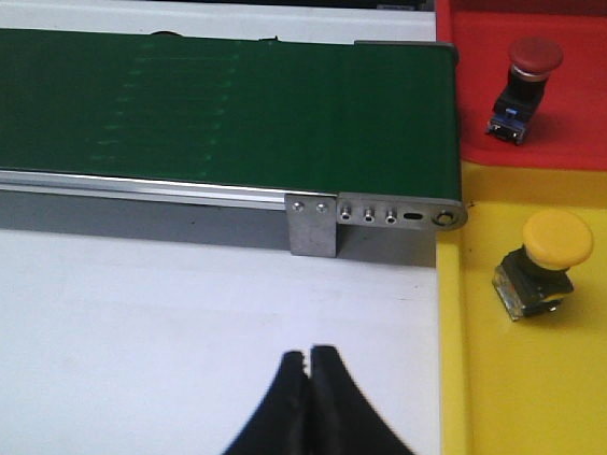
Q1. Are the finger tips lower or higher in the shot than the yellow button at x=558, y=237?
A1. lower

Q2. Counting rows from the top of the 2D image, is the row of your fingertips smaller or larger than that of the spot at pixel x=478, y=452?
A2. smaller

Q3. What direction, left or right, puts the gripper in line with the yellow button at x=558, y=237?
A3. right

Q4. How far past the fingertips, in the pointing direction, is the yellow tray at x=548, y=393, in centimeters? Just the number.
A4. 17.6

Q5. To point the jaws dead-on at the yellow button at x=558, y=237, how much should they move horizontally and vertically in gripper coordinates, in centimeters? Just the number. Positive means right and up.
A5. 13.7, -2.9

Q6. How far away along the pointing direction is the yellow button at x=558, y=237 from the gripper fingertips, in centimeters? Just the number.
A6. 18.3

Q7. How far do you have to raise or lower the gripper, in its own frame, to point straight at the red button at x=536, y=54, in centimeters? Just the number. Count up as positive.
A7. 6.5

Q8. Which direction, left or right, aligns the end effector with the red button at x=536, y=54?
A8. right

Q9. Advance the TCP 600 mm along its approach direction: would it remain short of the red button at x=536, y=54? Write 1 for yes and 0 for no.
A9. 0

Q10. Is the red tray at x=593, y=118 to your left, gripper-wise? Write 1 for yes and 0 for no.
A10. 0

